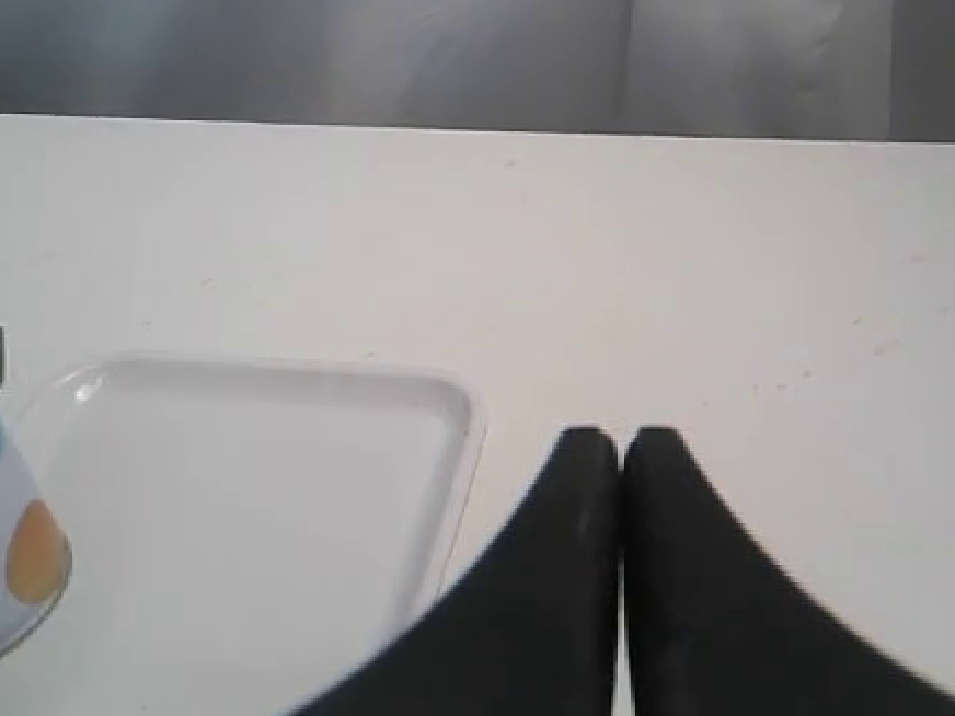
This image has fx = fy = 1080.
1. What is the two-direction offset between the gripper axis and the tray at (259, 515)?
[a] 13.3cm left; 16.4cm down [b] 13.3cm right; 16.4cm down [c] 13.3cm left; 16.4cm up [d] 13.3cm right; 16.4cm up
a
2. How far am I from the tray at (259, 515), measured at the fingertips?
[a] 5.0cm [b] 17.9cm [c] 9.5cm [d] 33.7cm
d
